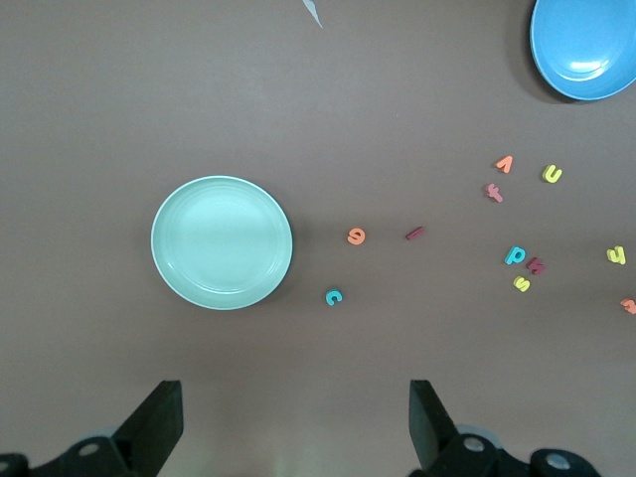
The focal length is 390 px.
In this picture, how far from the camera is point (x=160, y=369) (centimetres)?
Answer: 61.3 centimetres
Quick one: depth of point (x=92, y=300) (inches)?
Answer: 22.7 inches
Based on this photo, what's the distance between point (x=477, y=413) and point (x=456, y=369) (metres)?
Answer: 0.106 metres
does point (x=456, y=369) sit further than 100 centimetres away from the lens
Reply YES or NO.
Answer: NO
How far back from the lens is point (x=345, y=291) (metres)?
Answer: 0.613 metres
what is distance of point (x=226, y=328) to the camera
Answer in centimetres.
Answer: 60.8 centimetres
